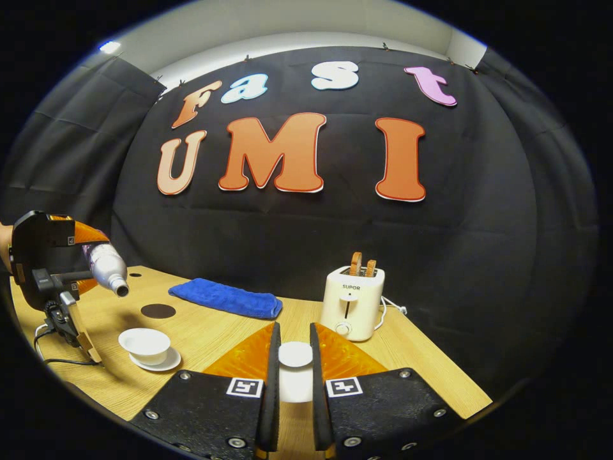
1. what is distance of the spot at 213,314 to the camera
About 45.2 centimeters.
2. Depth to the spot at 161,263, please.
About 72.4 centimeters.
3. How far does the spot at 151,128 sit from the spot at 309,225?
About 111.9 centimeters.
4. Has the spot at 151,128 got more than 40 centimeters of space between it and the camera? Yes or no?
Yes.
